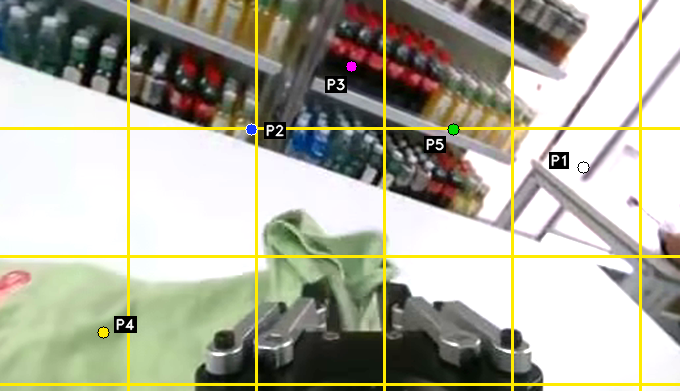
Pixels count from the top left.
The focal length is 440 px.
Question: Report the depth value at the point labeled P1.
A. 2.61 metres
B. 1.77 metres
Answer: A

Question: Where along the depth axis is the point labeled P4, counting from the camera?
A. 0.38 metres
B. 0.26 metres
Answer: B

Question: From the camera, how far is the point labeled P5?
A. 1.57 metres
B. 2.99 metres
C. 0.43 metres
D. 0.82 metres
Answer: A

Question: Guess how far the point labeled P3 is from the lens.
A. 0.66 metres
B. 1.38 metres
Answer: B

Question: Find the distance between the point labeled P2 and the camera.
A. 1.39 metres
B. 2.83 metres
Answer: A

